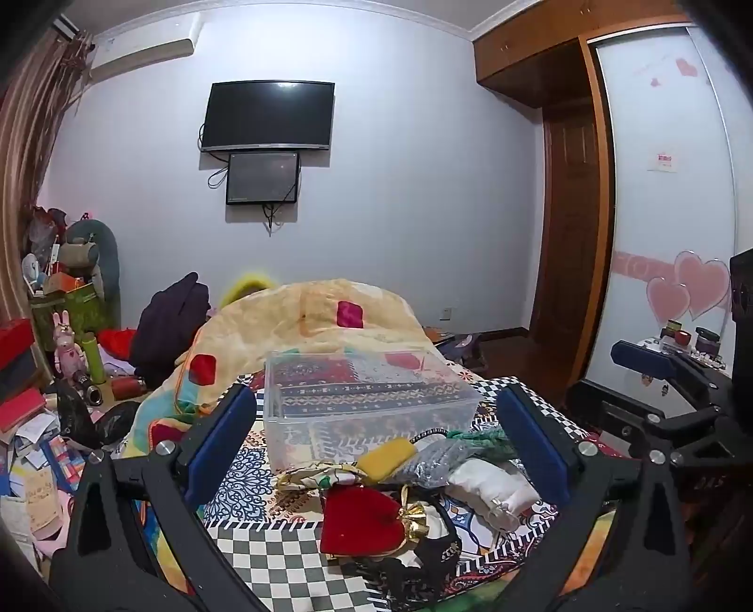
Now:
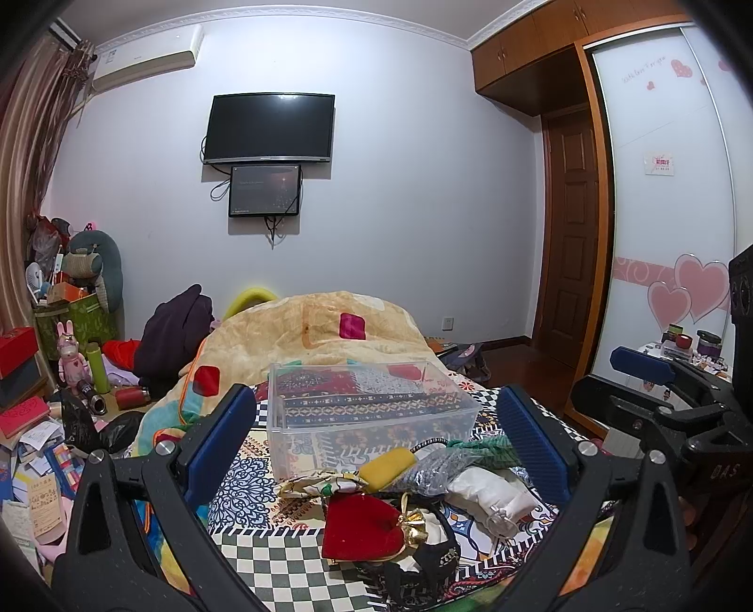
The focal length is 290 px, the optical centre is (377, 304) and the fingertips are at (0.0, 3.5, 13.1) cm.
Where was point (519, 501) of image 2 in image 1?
[520, 494]
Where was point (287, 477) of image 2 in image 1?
[284, 468]
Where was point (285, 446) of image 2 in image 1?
[282, 436]
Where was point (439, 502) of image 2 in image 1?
[439, 494]
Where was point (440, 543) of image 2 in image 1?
[441, 538]
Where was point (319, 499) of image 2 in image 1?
[317, 491]
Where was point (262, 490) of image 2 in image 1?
[258, 481]
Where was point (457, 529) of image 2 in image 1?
[457, 522]
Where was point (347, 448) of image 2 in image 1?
[345, 438]
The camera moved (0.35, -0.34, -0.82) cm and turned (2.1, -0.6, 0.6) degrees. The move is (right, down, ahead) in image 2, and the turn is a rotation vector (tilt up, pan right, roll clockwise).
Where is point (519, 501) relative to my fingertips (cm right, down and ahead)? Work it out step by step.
Same point in image 1: (520, 494)
Lens distortion: large, but it mostly cancels out here
With the camera's turn undone = (520, 494) rotated by (-2.1, 0.6, -0.6) degrees = (530, 509)
Shift in x = 530 - 519 = 11 px
Pixels from centre = 530 - 377 = 153 px
Depth = (focal length * move right - pixels from centre * move ahead) / shift = (290 * 0.35 - 153 * (-0.82)) / 11 = (101.5 - (-125.46)) / 11 = 226.96 / 11 = 20.6 cm
Right of the camera ~ 13.7 cm
Down from the camera ~ 18.9 cm
From the fingertips = (right, down, depth) - fingertips = (13.7, 18.9, 20.6) - (0.0, 3.5, 13.1) = (13.7, 15.4, 7.5) cm
Between the fingers? no
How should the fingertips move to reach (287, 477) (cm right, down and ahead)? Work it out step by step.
Same point in image 1: (284, 468)
Lens distortion: too large to triangulate
Estimated depth ~ 27.5 cm
Right of the camera ~ -10.2 cm
Down from the camera ~ 19.7 cm
From the fingertips = (right, down, depth) - fingertips = (-10.2, 19.7, 27.5) - (0.0, 3.5, 13.1) = (-10.2, 16.2, 14.4) cm
Between the fingers? no
